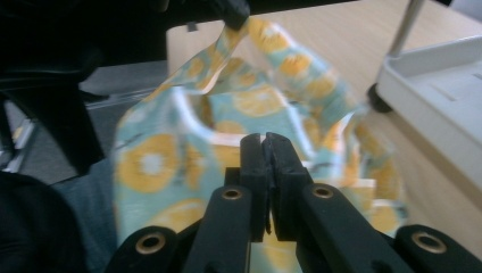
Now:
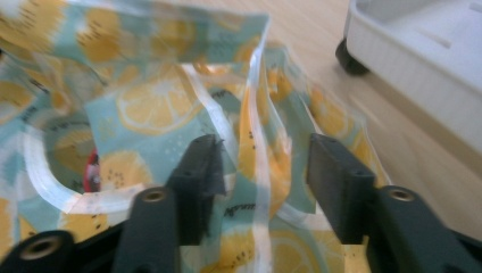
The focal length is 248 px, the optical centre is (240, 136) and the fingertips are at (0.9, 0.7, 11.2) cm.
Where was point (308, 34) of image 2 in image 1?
[345, 75]
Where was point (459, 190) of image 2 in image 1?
[451, 205]
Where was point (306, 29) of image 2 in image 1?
[344, 71]
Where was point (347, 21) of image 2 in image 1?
[379, 71]
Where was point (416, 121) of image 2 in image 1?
[424, 152]
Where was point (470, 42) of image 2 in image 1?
[469, 100]
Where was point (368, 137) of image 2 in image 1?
[394, 163]
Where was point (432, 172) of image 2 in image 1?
[432, 190]
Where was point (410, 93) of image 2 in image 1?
[423, 131]
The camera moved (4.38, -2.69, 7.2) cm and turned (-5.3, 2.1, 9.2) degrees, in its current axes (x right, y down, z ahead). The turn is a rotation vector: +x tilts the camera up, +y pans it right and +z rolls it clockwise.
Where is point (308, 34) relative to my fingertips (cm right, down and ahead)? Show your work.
Same point in image 1: (345, 75)
Lens distortion: small
With the camera's turn undone = (345, 75) rotated by (5.3, -2.1, -9.2) degrees = (324, 35)
Shift in x = 324 - 308 = 16 px
Pixels from centre = 324 - 240 = 84 px
Depth = (focal length * move right - pixels from centre * move ahead) / shift = (248 * 4.38 - 84 * 7.2) / 16 = (1086.24 - 604.8) / 16 = 481.44 / 16 = 30.1 cm
Right of the camera = (x - centre x) * depth / focal length = (308 - 240) * 30.1 / 248 = 8.3 cm
Down from the camera = (y - centre y) * depth / focal length = (34 - 136) * 30.1 / 248 = -12.4 cm
From the fingertips = (right, down, depth) - fingertips = (8.3, -12.4, 30.1) - (0.9, 0.7, 11.2) = (7.4, -13.1, 18.9) cm
Between the fingers? no
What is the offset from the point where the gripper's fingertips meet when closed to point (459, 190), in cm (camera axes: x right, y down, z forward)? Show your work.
Same point in image 1: (451, 205)
Lens distortion: small
With the camera's turn undone = (451, 205) rotated by (5.3, -2.1, -9.2) degrees = (439, 147)
Shift in y = 147 - 190 = -43 px
Pixels from centre = 147 - 136 = 11 px
Depth = (focal length * move down - pixels from centre * move ahead) / shift = (248 * (-2.69) - 11 * 7.2) / (-43) = (-667.12 - 79.2) / (-43) = -746.32 / (-43) = 17.4 cm
Right of the camera ≈ 15.6 cm
Down from the camera ≈ 3.8 cm
From the fingertips = (right, down, depth) - fingertips = (15.6, 3.8, 17.4) - (0.9, 0.7, 11.2) = (14.7, 3.1, 6.2) cm
Between the fingers? no
